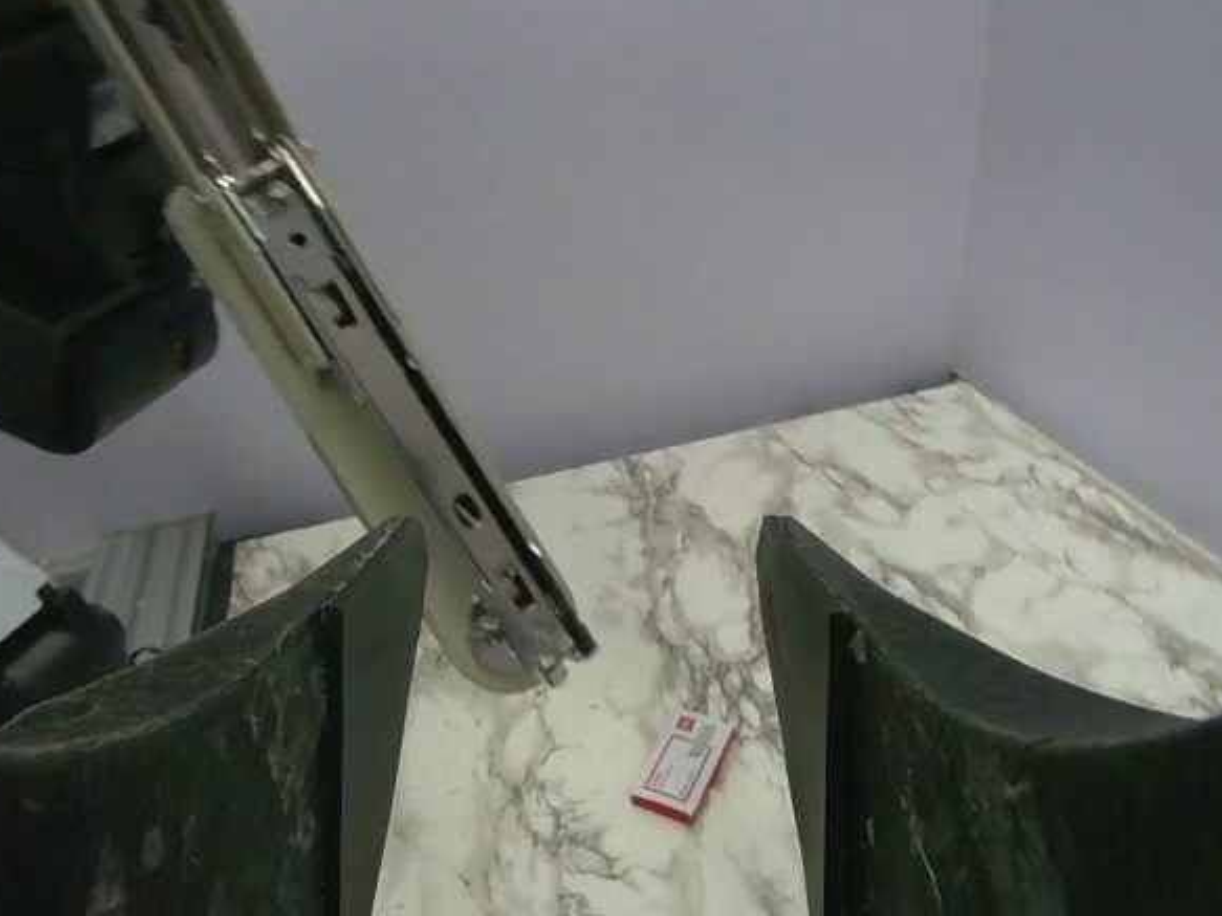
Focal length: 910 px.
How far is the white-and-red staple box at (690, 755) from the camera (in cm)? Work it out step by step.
True size ≈ 6.8 cm
Endpoints: (661, 815), (710, 717)
Size in the image = sqrt((710 - 661)^2 + (815 - 717)^2) = 110 px
Depth = focal length * true size / size in the image = 910 * 6.8 / 110 = 56.3 cm
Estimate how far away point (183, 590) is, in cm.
71.8
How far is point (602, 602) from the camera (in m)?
0.678
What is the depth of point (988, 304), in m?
0.885
